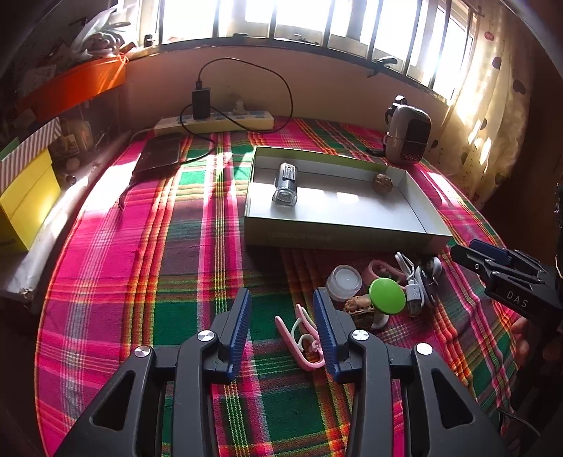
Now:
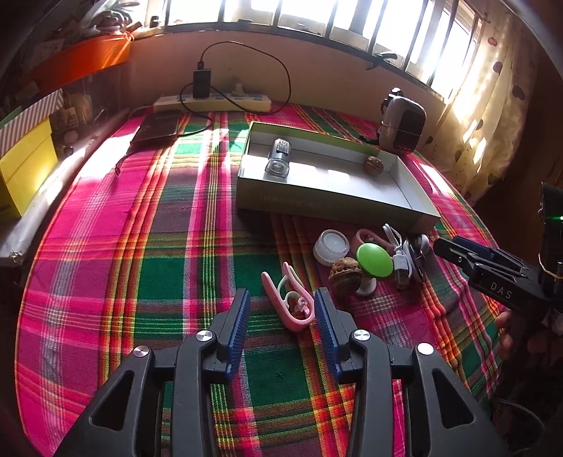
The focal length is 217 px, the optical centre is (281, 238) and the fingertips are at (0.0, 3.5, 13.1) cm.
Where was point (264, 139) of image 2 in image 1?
[270, 163]
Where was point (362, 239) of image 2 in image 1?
[374, 271]
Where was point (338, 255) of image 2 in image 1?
[351, 292]
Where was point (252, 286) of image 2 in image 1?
[266, 329]
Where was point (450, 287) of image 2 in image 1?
[462, 306]
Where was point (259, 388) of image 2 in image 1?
[277, 424]
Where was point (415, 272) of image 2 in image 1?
[427, 299]
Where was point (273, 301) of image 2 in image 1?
[287, 343]
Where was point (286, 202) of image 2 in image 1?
[296, 237]
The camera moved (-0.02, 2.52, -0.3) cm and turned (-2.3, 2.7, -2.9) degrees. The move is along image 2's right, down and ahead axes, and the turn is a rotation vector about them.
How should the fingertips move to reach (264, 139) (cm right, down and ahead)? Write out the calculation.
In image 1: (270, 163)
Lens distortion: too large to triangulate
Estimated depth ≈ 28.9 cm
Right of the camera ≈ -2.4 cm
Down from the camera ≈ -14.4 cm
From the fingertips = (right, down, depth) - fingertips = (-2.4, -14.4, 28.9) - (0.0, 3.5, 13.1) = (-2.4, -17.9, 15.8) cm
Would closing now pinch that exact spot? no
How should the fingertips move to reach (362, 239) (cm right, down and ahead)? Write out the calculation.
In image 1: (374, 271)
Lens distortion: too large to triangulate
Estimated depth ≈ 19.4 cm
Right of the camera ≈ 7.6 cm
Down from the camera ≈ 0.0 cm
From the fingertips = (right, down, depth) - fingertips = (7.6, 0.0, 19.4) - (0.0, 3.5, 13.1) = (7.6, -3.5, 6.3) cm
Would closing now pinch that exact spot? no
